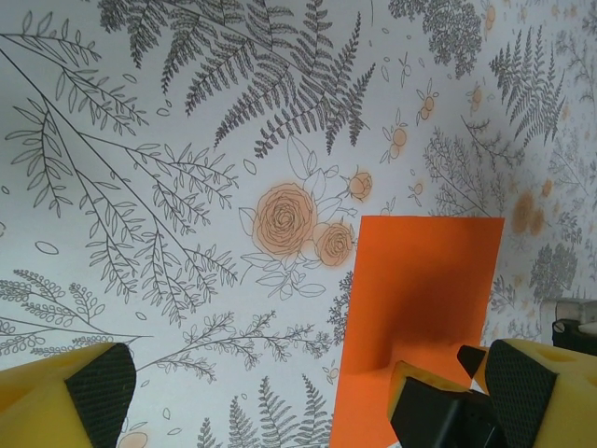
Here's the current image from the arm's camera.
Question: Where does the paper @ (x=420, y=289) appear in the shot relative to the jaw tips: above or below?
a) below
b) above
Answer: b

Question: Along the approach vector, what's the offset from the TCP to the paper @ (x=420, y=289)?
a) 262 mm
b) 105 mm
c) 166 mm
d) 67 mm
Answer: c

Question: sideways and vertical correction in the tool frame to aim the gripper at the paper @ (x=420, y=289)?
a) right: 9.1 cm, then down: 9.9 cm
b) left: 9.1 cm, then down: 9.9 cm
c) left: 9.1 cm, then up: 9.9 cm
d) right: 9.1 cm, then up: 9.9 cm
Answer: a

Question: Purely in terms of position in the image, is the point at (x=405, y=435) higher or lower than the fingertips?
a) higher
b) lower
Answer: b

